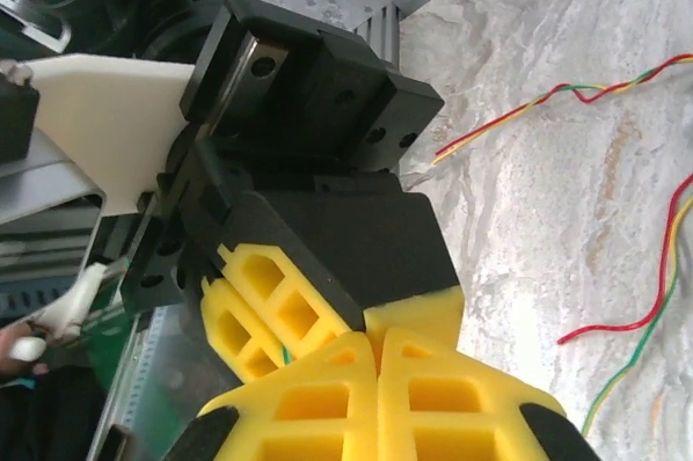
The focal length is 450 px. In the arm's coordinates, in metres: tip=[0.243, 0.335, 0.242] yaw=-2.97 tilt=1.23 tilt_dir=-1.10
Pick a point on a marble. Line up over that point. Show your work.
Marble: at (549, 205)
Going straight down, the gripper lands at: (377, 354)
Offset right in the image ≈ -0.013 m, ignoring height (the point only appears right of the landing spot because of the viewpoint)
Offset up in the image ≈ 0.169 m
Image right, in the arm's axes = (cos(yaw), sin(yaw)) = (cos(-2.97), sin(-2.97)) = (-0.985, -0.171)
Image up, in the arm's axes = (-sin(yaw), cos(yaw)) = (0.171, -0.985)
Move = offset right * image right + offset up * image up = -0.013 * (-0.985, -0.171) + 0.169 * (0.171, -0.985) = (0.042, -0.164) m
Target = tip + move = (0.243, 0.335) + (0.042, -0.164) = (0.285, 0.171) m
Distance to move = sqrt(0.042^2 + (-0.164)^2) = 0.169 m
Lined up to begin with (within 0.02 m)? 0.169 >= 0.02, so no
